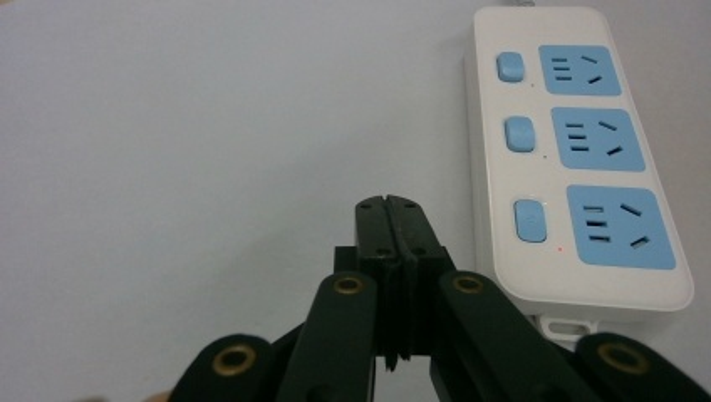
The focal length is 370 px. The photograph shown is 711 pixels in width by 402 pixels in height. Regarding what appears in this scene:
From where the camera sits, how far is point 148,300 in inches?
6.61

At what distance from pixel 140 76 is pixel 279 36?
95 millimetres

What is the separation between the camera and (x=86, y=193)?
197 millimetres

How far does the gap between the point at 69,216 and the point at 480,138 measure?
0.21 meters

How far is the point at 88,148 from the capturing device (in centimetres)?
21.1

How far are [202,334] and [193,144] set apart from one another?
0.348 feet

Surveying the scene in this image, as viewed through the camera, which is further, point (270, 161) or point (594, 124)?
point (270, 161)

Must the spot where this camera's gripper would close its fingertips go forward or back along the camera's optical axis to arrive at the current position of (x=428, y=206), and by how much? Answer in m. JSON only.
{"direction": "forward", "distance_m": 0.069}

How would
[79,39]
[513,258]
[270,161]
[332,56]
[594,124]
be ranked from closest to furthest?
[513,258]
[594,124]
[270,161]
[332,56]
[79,39]

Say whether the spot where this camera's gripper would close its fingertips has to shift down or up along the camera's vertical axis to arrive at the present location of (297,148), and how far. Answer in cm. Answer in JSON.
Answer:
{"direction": "up", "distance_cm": 3.7}

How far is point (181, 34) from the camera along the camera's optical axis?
0.833 ft

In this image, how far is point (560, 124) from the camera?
0.17 meters

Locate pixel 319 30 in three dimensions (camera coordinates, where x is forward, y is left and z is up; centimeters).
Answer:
(24.7, 2.5, 11.6)

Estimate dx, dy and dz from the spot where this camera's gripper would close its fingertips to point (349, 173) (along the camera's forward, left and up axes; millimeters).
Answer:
(80, 13, 22)

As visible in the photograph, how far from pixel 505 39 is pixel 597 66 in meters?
0.05

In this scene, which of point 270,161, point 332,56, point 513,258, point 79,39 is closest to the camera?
point 513,258

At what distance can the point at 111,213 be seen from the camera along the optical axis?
0.624ft

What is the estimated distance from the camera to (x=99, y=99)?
22.9 cm

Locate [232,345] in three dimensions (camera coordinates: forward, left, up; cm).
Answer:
(6.0, 2.0, -2.4)

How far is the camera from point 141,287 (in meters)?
0.17

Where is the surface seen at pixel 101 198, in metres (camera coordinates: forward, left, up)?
(0.195, 0.137, 0.002)

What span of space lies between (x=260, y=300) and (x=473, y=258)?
3.92 inches

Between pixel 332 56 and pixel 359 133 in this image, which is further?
pixel 332 56

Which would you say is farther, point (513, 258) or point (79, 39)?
point (79, 39)

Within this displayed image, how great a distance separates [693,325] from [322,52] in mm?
236

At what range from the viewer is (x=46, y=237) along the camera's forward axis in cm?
18.6

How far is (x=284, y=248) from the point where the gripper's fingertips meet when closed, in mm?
78
